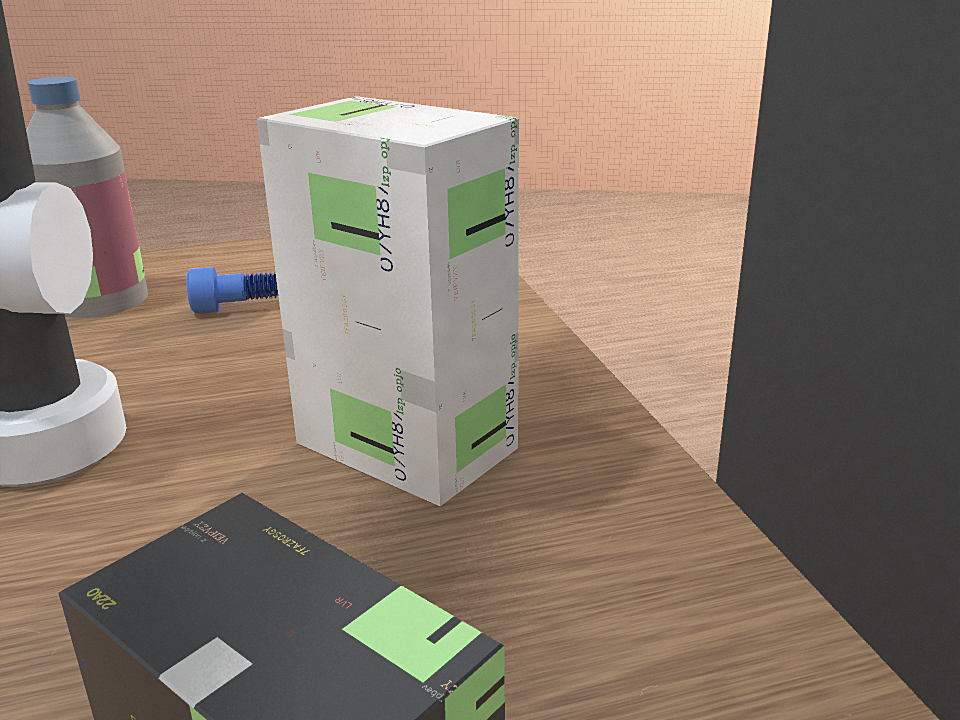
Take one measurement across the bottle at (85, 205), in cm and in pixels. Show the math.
Real size ≈ 15.9 cm
Edge pixels: (61, 77), (107, 314)
Size in the image = sqrt((107 - 61)^2 + (314 - 77)^2) = 241 px
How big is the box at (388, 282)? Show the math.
Real size ≈ 18.2 cm
Edge pixels: (388, 100), (388, 483)
Size in the image = 483 - 100 = 383 px
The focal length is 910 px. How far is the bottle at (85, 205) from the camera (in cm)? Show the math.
Depth = focal length * real size / size in the image = 910 * 15.9 / 241 = 60.0 cm
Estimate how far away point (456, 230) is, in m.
0.381
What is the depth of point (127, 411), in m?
0.514
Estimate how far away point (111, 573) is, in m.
0.266
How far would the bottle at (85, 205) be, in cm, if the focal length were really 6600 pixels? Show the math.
Depth = focal length * real size / size in the image = 6600 * 15.9 / 241 = 435.4 cm
